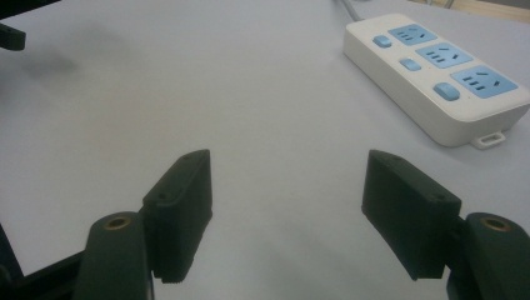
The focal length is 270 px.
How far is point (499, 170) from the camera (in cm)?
19.3
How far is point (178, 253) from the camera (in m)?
0.07
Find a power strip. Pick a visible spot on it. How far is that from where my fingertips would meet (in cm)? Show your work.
Where the fingertips would meet: at (286, 165), depth ≈ 11.2 cm
Power strip: at (464, 103), depth ≈ 19.6 cm
Ahead = object depth - fingertip depth = 19.6 - 11.2 = 8.4 cm
Right of the fingertips ≈ 13.7 cm
Down from the fingertips ≈ -4.1 cm
Straight-line distance = √(ahead² + right² + down²) = √(8.4² + 13.7² + (-4.1)²) = 16.6 cm
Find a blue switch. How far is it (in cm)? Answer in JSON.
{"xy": [444, 89], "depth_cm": 20.4}
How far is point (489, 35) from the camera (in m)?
0.30
